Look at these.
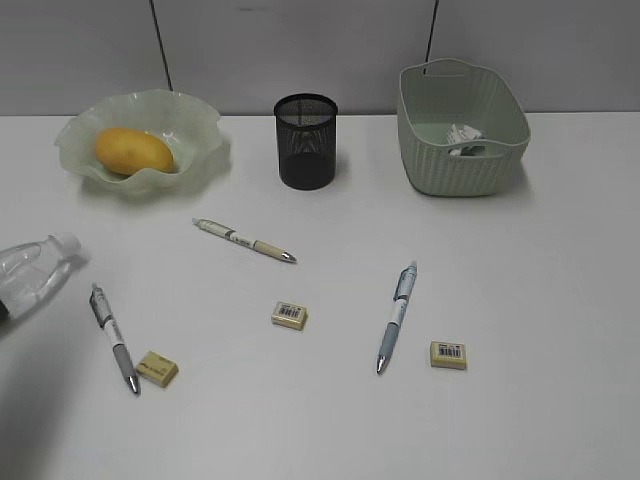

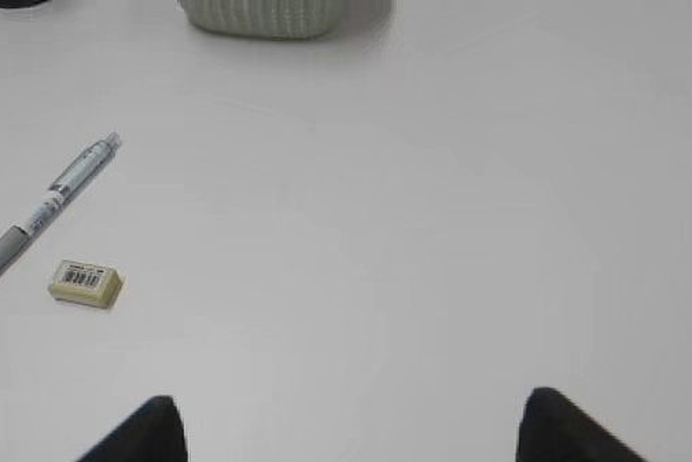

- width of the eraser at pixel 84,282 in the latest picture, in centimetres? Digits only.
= 2.3
